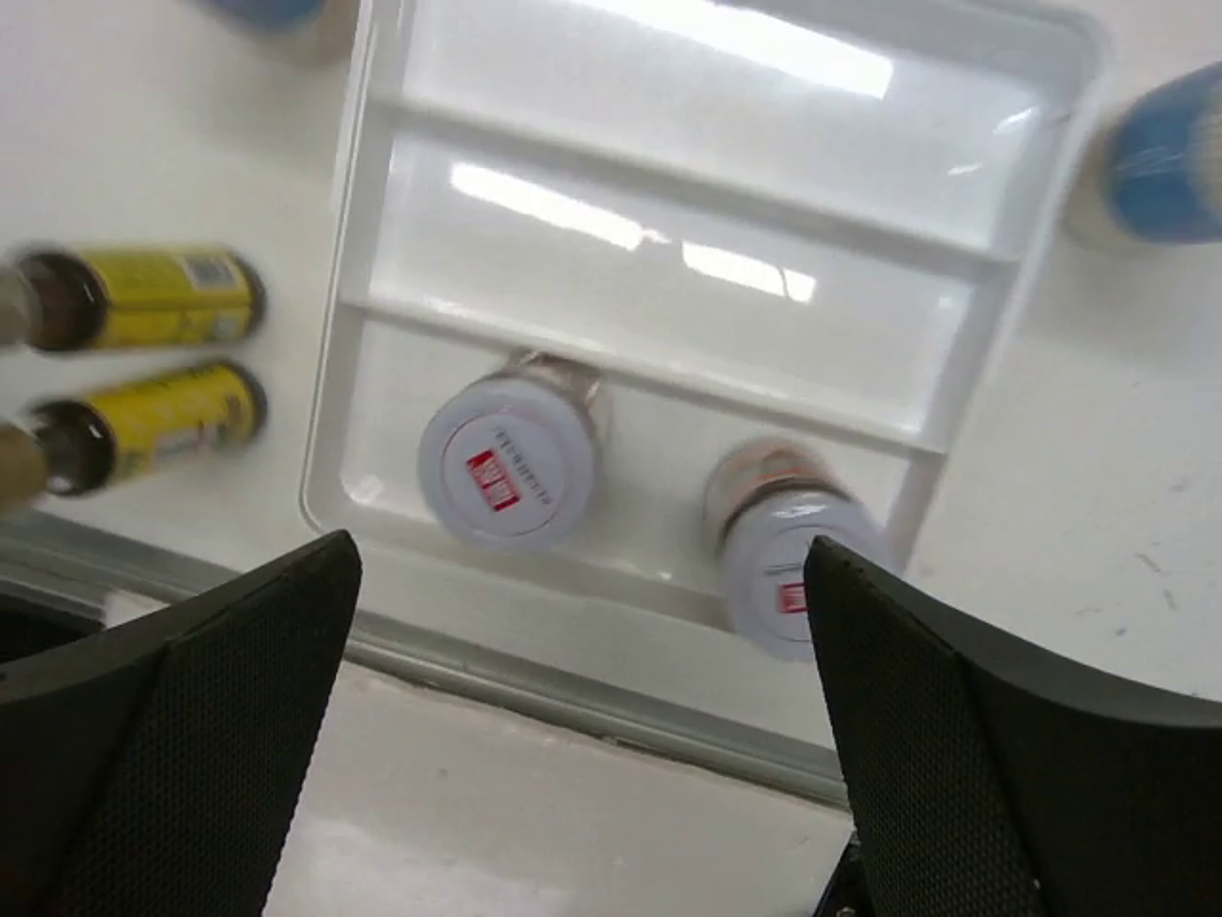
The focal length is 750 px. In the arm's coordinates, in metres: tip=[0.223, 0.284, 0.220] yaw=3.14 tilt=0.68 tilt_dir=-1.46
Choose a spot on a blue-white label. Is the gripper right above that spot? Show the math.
Blue-white label: pixel (1156, 182)
Going straight down, the gripper lands at: (638, 413)
Error right in the picture ≈ 0.178 m
Error up in the picture ≈ 0.091 m
Picture right, in the arm's axes = (cos(yaw), sin(yaw)) = (cos(3.14), sin(3.14)) = (-1.000, 0.002)
Picture up, in the arm's axes = (-sin(yaw), cos(yaw)) = (-0.002, -1.000)
Move = error right × picture right + error up × picture up = 0.178 × (-1.000, 0.002) + 0.091 × (-0.002, -1.000) = (-0.178, -0.091) m
New position = tip + move = (0.223, 0.284) + (-0.178, -0.091) = (0.045, 0.193) m
Distance to move = √((-0.178)² + (-0.091)²) = 0.200 m
Lined up (within 0.02 m)? 0.200 ≥ 0.02, so no
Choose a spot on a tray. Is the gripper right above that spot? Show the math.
Tray: pixel (774, 211)
Going straight down, the gripper lands at: (638, 413)
Error right in the picture ≈ 0.057 m
Error up in the picture ≈ 0.089 m
Picture right, in the arm's axes = (cos(yaw), sin(yaw)) = (cos(3.14), sin(3.14)) = (-1.000, 0.002)
Picture up, in the arm's axes = (-sin(yaw), cos(yaw)) = (-0.002, -1.000)
Move = error right × picture right + error up × picture up = 0.057 × (-1.000, 0.002) + 0.089 × (-0.002, -1.000) = (-0.057, -0.089) m
New position = tip + move = (0.223, 0.284) + (-0.057, -0.089) = (0.166, 0.195) m
Distance to move = √((-0.057)² + (-0.089)²) = 0.106 m
Lined up (within 0.02 m)? 0.106 ≥ 0.02, so no
